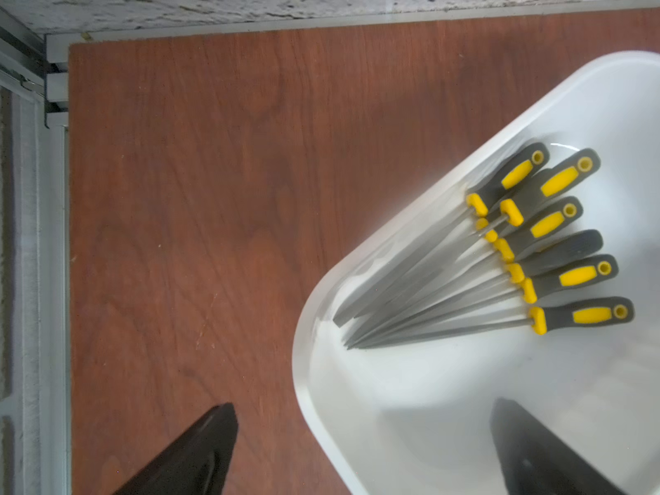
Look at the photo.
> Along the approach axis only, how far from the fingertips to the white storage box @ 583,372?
Approximately 7.3 cm
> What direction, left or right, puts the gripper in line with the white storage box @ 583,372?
Right
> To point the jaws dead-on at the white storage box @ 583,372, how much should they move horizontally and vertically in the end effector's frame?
14.9 cm right, 7.0 cm down
